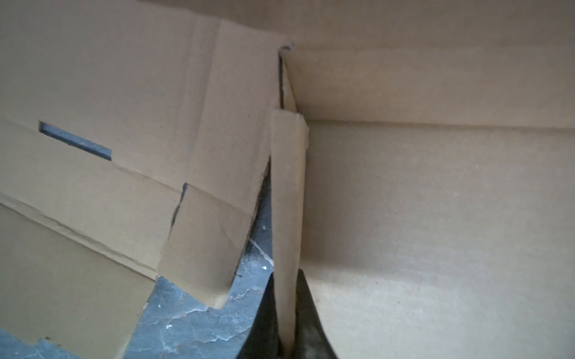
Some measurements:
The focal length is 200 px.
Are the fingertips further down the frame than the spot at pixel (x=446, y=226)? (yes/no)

yes

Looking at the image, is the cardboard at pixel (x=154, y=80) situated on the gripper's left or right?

left

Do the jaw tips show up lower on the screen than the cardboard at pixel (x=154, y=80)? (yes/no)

yes

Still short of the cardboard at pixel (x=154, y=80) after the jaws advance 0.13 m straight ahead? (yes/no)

no

